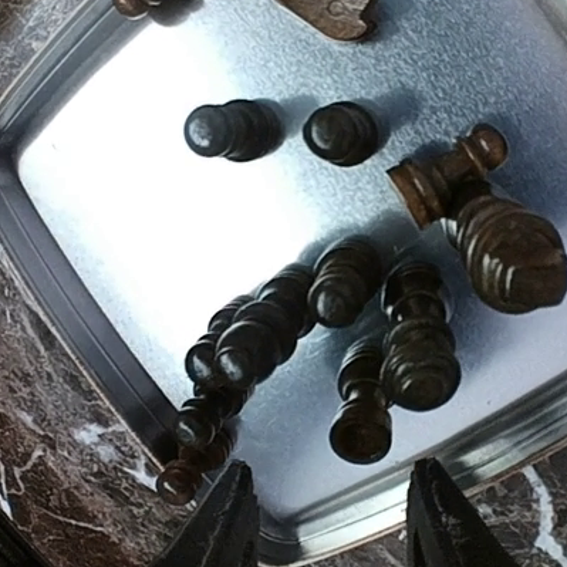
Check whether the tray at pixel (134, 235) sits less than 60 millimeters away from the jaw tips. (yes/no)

No.

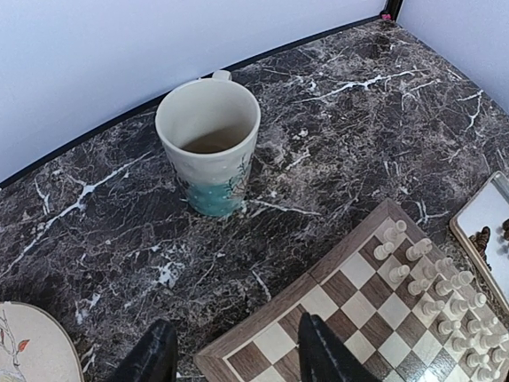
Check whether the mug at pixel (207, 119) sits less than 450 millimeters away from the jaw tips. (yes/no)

Yes.

